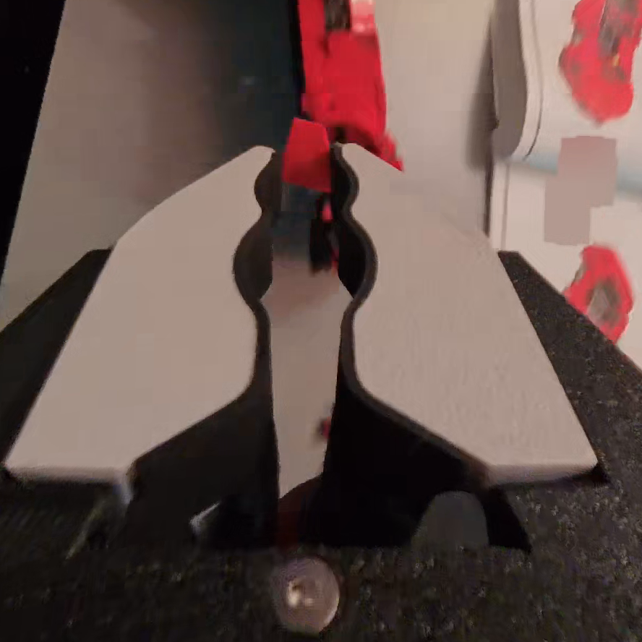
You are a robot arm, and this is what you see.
The surface at <503, 14> has a depth from the camera of 26 cm.
The distance between the lens and the surface at <325, 92> is 17 cm.
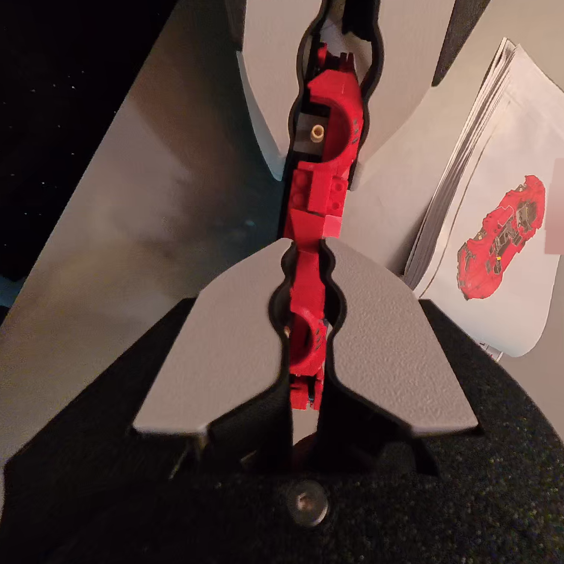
The surface at <192, 181> has a depth from the camera of 19 cm.
The distance between the lens and the surface at <485, 228> is 23 cm.
